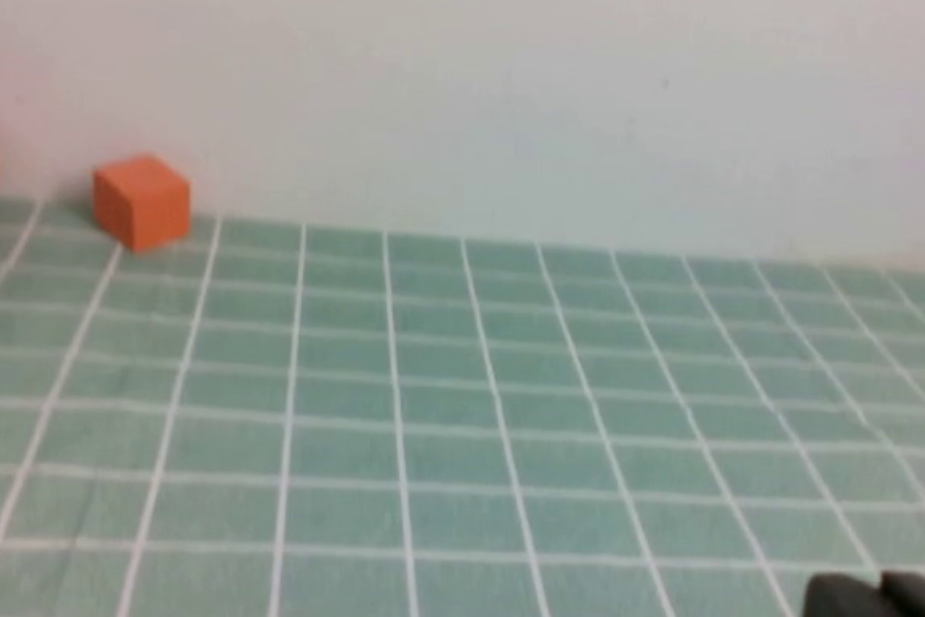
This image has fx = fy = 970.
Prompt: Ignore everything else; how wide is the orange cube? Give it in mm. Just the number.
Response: 49

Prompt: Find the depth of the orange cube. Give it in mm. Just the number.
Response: 508

